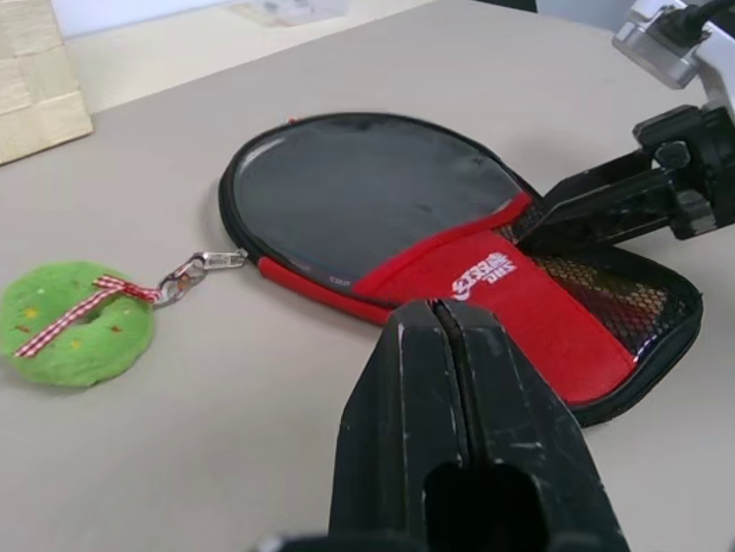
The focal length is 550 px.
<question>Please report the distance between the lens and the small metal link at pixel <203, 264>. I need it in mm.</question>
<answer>266 mm</answer>
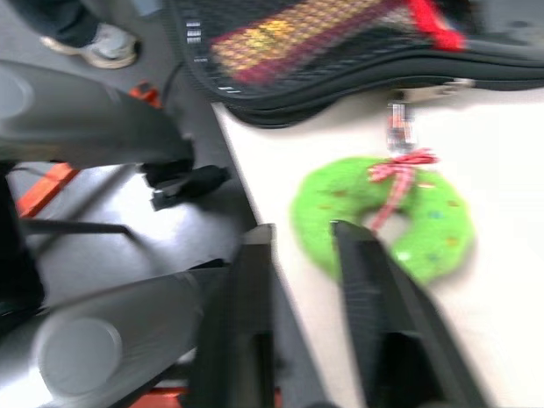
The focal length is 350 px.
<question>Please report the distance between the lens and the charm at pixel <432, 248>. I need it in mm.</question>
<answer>145 mm</answer>
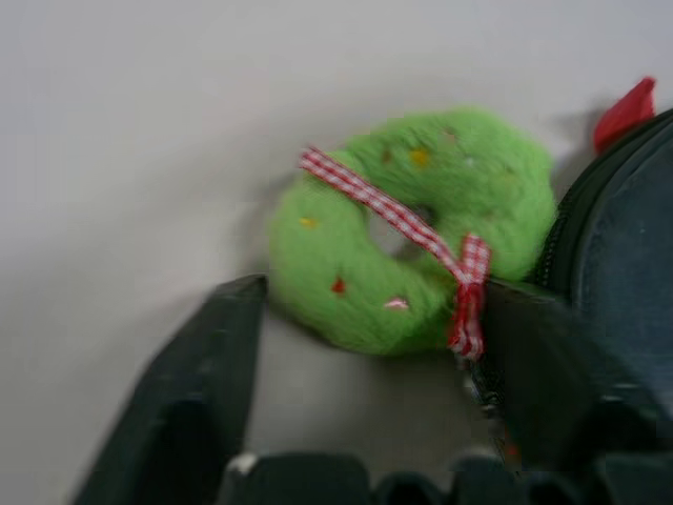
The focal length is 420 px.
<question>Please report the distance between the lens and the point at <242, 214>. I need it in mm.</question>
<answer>109 mm</answer>
